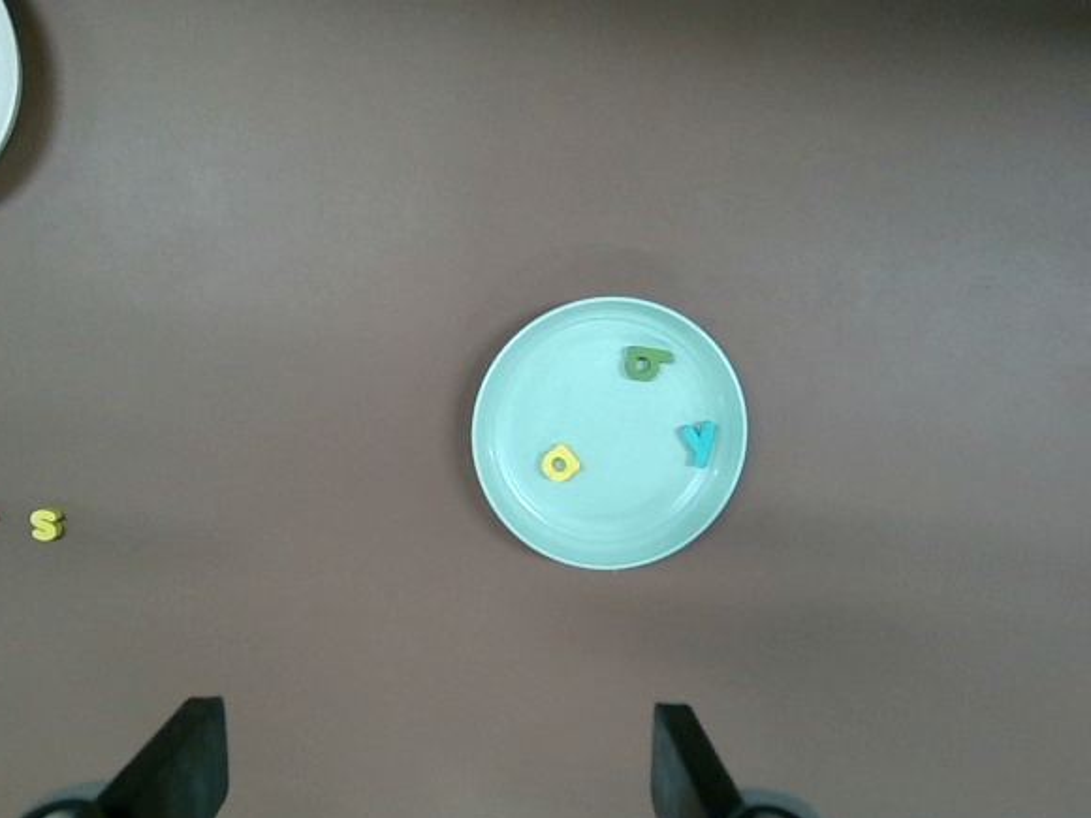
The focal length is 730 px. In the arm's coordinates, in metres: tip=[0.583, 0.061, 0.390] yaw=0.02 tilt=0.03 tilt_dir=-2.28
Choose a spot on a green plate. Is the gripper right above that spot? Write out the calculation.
Green plate: pixel (529, 358)
Where the gripper would land: (484, 465)
Error right in the image ≈ 0.034 m
Error up in the image ≈ 0.078 m
Image right, in the arm's axes = (cos(yaw), sin(yaw)) = (cos(0.02), sin(0.02)) = (1.000, 0.020)
Image up, in the arm's axes = (-sin(yaw), cos(yaw)) = (-0.020, 1.000)
Move = error right × image right + error up × image up = 0.034 × (1.000, 0.020) + 0.078 × (-0.020, 1.000) = (0.032, 0.079) m
New position = tip + move = (0.583, 0.061) + (0.032, 0.079) = (0.615, 0.140) m
Distance to move = √(0.032² + 0.079²) = 0.085 m
Lined up (within 0.02 m)? 0.085 ≥ 0.02, so no
